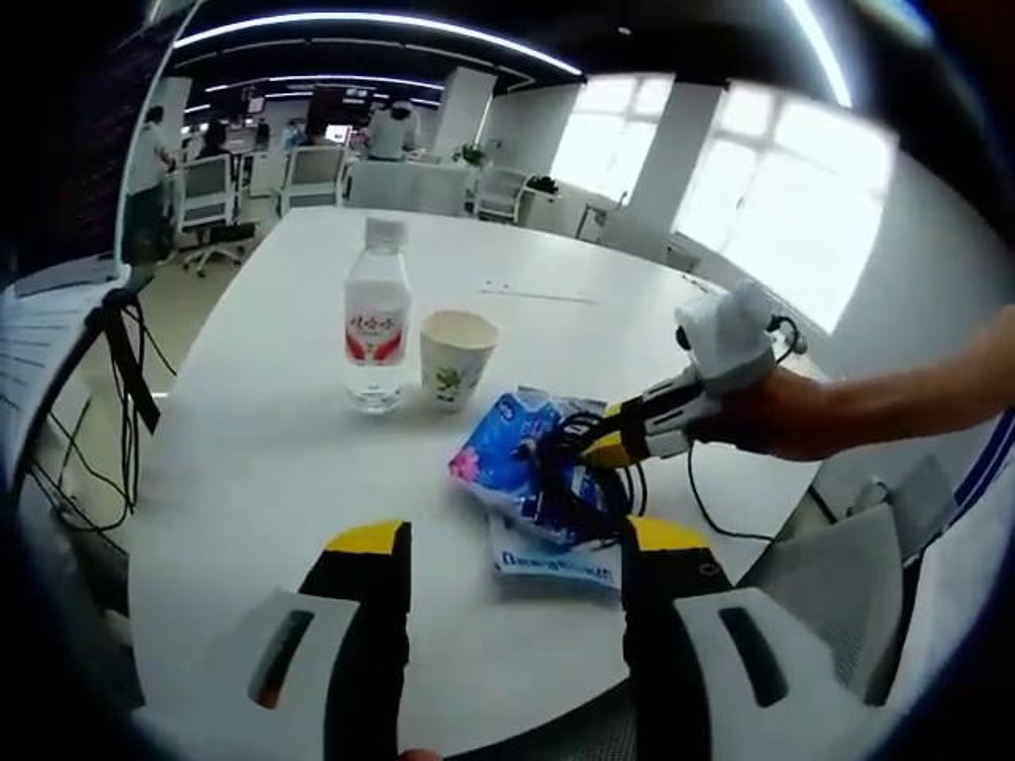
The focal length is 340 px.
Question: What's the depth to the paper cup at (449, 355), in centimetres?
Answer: approx. 27.9 cm

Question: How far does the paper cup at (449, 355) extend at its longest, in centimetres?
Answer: approx. 9.2 cm

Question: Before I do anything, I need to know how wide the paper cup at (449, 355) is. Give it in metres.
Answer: approx. 0.061 m

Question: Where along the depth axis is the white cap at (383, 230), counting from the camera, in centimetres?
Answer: approx. 20.3 cm

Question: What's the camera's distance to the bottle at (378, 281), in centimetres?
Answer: approx. 21.9 cm

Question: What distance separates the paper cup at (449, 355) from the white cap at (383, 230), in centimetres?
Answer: approx. 11.9 cm

